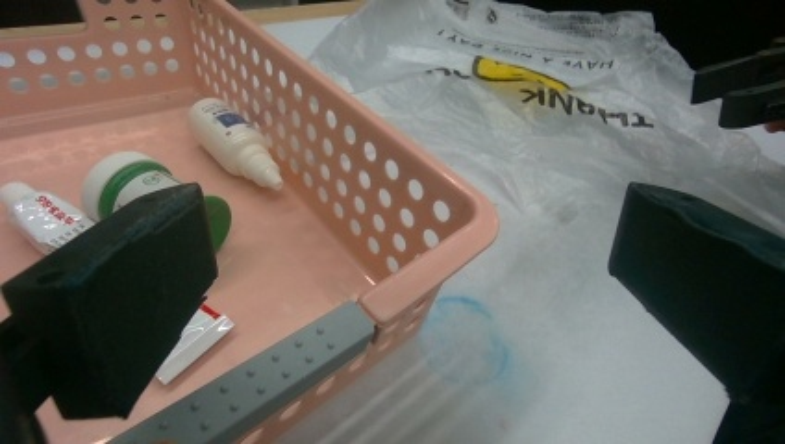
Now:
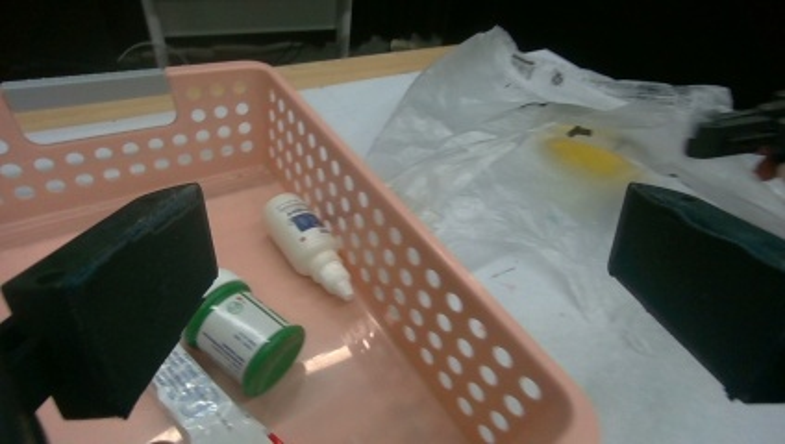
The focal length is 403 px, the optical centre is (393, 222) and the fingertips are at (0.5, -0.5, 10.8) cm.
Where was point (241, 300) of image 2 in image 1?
[158, 176]
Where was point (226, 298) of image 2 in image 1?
[142, 174]
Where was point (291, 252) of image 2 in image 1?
[218, 150]
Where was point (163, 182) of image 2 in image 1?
[80, 99]
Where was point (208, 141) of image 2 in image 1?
[127, 55]
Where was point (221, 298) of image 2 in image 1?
[135, 173]
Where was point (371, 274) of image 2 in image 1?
[300, 162]
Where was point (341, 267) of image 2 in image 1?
[269, 158]
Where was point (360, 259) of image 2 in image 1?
[289, 150]
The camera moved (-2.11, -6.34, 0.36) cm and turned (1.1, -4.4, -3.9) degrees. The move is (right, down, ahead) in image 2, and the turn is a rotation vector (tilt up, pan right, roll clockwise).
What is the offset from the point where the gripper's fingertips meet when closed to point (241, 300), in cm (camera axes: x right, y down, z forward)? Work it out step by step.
In image 1: (158, 176)
Lens distortion: small
Without the rotation = (158, 176) rotated by (-1.1, 4.4, 3.9) degrees = (201, 171)
Parallax in y = 171 - 300 = -129 px
Pixels from centre = 171 - 222 = -51 px
Depth = (focal length * move down - pixels from centre * move ahead) / parallax = (403 * (-6.34) - (-51) * 0.36) / (-129) = (-2555.02 - (-18.36)) / (-129) = -2536.66 / (-129) = 19.7 cm
Right of the camera = (x - centre x) * depth / focal length = (241 - 393) * 19.7 / 403 = -7.4 cm
Down from the camera = (y - centre y) * depth / focal length = (300 - 222) * 19.7 / 403 = 3.8 cm
From the fingertips = (right, down, depth) - fingertips = (-7.4, 3.8, 19.7) - (0.5, -0.5, 10.8) = (-7.9, 4.3, 8.9) cm
Between the fingers? no
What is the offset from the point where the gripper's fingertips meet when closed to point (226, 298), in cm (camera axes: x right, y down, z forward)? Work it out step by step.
In image 1: (142, 174)
Lens distortion: small
Without the rotation = (142, 174) rotated by (-1.1, 4.4, 3.9) degrees = (187, 169)
Parallax in y = 169 - 298 = -129 px
Pixels from centre = 169 - 222 = -53 px
Depth = (focal length * move down - pixels from centre * move ahead) / parallax = (403 * (-6.34) - (-53) * 0.36) / (-129) = (-2555.02 - (-19.08)) / (-129) = -2535.94 / (-129) = 19.7 cm
Right of the camera = (x - centre x) * depth / focal length = (226 - 393) * 19.7 / 403 = -8.2 cm
Down from the camera = (y - centre y) * depth / focal length = (298 - 222) * 19.7 / 403 = 3.7 cm
From the fingertips = (right, down, depth) - fingertips = (-8.2, 3.7, 19.7) - (0.5, -0.5, 10.8) = (-8.7, 4.2, 8.9) cm
Between the fingers? no
